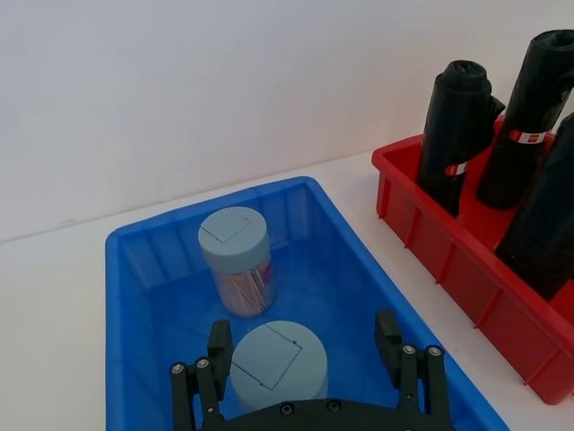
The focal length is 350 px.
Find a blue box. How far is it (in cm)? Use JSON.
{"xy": [162, 301], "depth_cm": 29.8}
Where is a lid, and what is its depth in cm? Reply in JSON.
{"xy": [234, 240], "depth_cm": 23.8}
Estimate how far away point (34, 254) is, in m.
0.350
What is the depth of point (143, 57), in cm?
30.6
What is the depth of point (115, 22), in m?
0.283
